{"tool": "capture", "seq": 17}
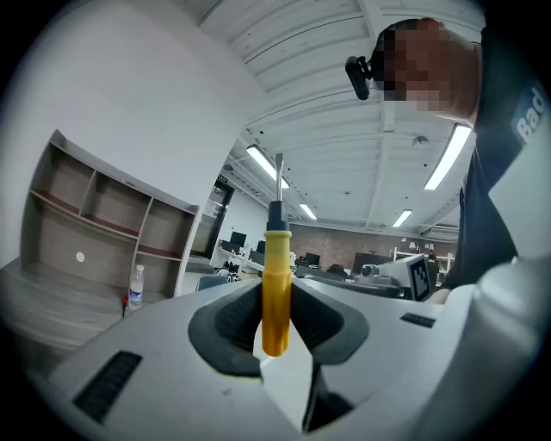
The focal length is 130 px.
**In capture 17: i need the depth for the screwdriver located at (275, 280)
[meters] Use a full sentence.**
The screwdriver located at (275, 280) is at a depth of 0.09 metres.

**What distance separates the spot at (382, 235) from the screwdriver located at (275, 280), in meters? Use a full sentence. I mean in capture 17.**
The distance from the spot at (382, 235) to the screwdriver located at (275, 280) is 5.51 metres.

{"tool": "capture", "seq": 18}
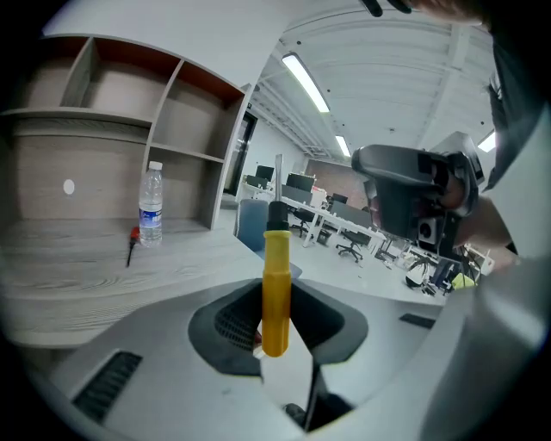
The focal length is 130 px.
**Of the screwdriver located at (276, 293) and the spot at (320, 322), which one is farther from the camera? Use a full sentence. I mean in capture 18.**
Ranking the spot at (320, 322) and the screwdriver located at (276, 293) by depth, the farther comes out as the screwdriver located at (276, 293).

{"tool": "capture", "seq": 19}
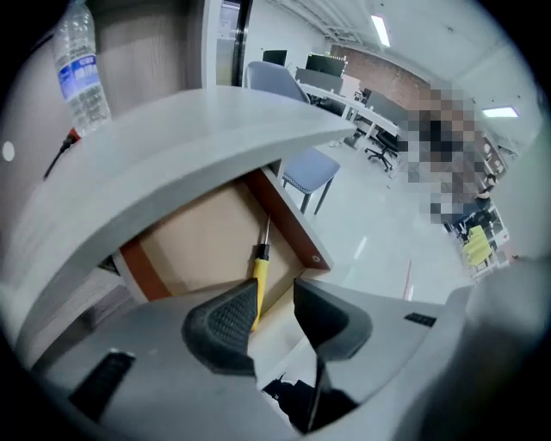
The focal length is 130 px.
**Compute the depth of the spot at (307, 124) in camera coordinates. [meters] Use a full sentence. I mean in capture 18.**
The spot at (307, 124) appears at a camera distance of 3.06 metres.

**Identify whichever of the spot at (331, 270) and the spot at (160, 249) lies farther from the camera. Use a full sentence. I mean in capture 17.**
Out of the spot at (331, 270) and the spot at (160, 249), the one further from the camera is the spot at (331, 270).

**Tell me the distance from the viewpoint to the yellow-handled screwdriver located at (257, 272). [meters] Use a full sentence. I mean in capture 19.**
The range from the camera to the yellow-handled screwdriver located at (257, 272) is 0.16 metres.

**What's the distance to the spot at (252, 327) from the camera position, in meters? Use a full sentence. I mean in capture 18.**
Seen from the camera, the spot at (252, 327) lies at a depth of 0.08 metres.

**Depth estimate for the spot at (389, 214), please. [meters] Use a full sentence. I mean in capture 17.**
The range from the camera to the spot at (389, 214) is 3.15 metres.

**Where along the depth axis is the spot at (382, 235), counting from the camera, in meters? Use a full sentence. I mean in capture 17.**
From the lens, the spot at (382, 235) is about 3.92 metres away.

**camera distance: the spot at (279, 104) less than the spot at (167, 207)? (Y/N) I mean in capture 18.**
N

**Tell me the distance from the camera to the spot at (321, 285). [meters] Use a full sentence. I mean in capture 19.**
The distance between the lens and the spot at (321, 285) is 0.08 metres.

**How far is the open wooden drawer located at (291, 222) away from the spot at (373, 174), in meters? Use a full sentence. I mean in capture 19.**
The real-world distance between the open wooden drawer located at (291, 222) and the spot at (373, 174) is approximately 2.30 metres.

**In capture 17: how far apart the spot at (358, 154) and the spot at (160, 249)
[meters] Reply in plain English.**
Straight-line distance, the spot at (358, 154) to the spot at (160, 249): 2.67 metres.

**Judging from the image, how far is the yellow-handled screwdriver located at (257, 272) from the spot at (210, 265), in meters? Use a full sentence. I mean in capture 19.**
A string stretched from the yellow-handled screwdriver located at (257, 272) to the spot at (210, 265) would measure 0.06 metres.

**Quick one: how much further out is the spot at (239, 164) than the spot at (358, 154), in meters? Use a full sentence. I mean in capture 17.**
The offset in depth of the spot at (239, 164) relative to the spot at (358, 154) is 0.94 metres.

